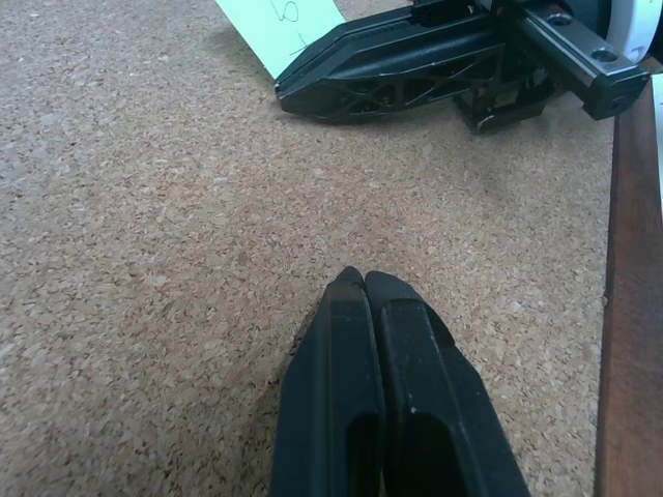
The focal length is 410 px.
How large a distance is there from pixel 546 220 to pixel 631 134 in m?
0.09

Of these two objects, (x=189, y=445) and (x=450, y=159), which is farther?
(x=450, y=159)

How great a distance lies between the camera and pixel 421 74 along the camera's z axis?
134mm

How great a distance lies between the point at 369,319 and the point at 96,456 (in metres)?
0.06

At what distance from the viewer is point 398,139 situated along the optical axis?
0.15m

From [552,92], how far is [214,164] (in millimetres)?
127

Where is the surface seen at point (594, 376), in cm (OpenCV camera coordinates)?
(6.8, 3.2, 10.5)

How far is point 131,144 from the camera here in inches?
5.03

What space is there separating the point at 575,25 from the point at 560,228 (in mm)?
63

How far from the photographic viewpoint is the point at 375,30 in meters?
0.14

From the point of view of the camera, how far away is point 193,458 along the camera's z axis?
7.8 centimetres

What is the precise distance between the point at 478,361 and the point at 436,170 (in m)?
0.07

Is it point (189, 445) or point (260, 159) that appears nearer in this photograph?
point (189, 445)

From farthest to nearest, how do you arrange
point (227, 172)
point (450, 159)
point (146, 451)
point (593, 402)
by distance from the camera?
point (450, 159) → point (227, 172) → point (593, 402) → point (146, 451)

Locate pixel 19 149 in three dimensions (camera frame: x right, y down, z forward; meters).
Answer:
(-0.091, -0.030, 0.118)

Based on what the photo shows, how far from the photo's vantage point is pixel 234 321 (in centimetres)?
9.7

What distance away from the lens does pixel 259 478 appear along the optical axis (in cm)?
7.8

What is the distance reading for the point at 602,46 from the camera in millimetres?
111

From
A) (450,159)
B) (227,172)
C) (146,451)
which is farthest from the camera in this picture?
(450,159)

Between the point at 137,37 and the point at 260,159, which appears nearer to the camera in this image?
the point at 260,159

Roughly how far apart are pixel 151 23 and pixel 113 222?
11.8 cm

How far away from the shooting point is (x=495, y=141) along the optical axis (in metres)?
0.17

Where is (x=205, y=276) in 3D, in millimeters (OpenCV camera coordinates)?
(-32, 6, 103)
